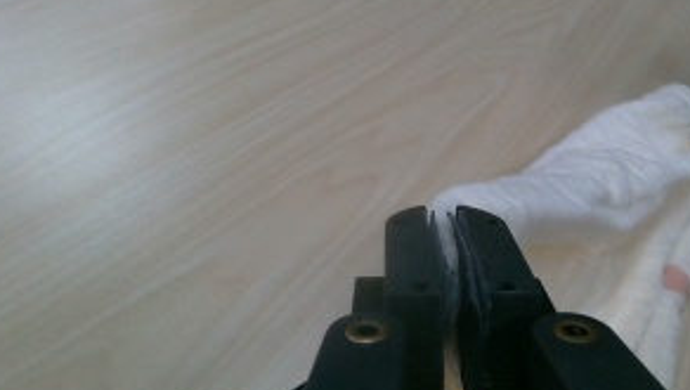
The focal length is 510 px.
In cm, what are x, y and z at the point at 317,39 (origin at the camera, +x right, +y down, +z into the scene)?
(-1.7, -10.1, 34.0)

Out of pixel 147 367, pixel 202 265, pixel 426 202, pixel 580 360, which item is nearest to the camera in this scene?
pixel 580 360

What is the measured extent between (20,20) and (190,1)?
0.330ft

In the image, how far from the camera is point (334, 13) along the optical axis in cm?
36.7

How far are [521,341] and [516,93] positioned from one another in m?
0.261

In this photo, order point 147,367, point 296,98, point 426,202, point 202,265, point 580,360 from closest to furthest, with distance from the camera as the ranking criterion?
point 580,360, point 147,367, point 202,265, point 426,202, point 296,98

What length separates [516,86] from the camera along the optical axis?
1.031ft

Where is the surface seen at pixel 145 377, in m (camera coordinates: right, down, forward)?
(-0.068, 0.062, 0.178)

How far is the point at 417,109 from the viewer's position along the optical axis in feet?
0.958

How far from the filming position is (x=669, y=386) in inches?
6.98

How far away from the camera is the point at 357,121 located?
28.1 centimetres

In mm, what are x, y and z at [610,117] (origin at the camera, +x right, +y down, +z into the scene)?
(144, -42, 268)

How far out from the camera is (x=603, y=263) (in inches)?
8.40

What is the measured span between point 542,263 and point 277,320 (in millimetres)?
111

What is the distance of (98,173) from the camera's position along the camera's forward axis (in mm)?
245

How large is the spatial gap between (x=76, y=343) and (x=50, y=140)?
0.117 m

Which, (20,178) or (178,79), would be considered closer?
(20,178)

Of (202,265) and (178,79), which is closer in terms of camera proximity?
(202,265)

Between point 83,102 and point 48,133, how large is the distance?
27mm

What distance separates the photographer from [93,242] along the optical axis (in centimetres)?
21.8

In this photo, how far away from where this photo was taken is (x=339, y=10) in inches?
14.53

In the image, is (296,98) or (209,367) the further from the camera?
(296,98)
